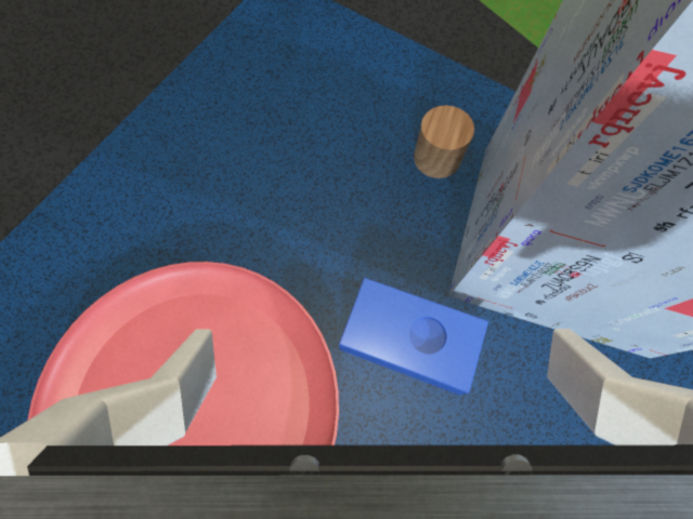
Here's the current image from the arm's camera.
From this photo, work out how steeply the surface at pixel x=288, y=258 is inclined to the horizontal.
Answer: 0°
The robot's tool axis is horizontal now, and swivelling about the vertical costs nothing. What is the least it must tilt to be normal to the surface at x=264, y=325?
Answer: 90°
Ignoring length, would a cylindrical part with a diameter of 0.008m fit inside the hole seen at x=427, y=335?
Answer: Yes
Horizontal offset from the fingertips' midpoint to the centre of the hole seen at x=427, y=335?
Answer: 0.034m
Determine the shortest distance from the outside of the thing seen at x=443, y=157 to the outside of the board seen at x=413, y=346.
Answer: 0.077m
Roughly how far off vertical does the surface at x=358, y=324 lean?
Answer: 90°
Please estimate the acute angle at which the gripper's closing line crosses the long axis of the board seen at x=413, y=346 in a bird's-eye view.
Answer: 21°
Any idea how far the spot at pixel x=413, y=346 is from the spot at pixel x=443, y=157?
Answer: 0.103m
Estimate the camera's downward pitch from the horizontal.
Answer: 70°
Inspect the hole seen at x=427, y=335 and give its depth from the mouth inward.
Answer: 0.004m
